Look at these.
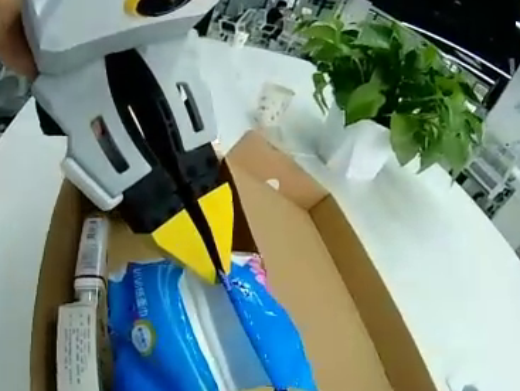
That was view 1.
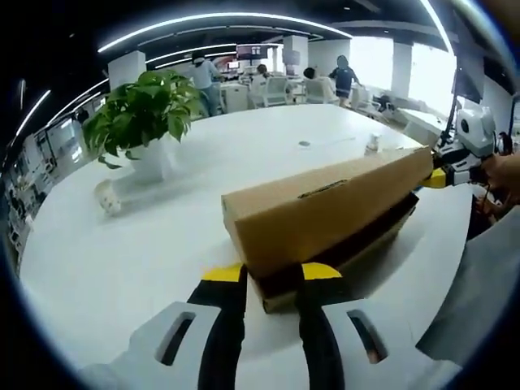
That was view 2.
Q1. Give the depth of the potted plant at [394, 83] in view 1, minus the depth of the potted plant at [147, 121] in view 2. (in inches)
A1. 4.2 inches

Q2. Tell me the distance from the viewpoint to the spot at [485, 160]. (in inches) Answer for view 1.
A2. 97.0 inches

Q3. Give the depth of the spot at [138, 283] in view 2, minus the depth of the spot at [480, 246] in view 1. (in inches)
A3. -14.0 inches

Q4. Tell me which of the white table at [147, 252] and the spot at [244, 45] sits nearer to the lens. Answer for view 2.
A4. The white table at [147, 252]

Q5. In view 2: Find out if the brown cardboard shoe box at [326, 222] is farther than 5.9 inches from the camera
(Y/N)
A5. N

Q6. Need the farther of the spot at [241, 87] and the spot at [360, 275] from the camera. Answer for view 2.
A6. The spot at [241, 87]

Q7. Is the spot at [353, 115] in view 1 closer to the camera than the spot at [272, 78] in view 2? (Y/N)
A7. Y

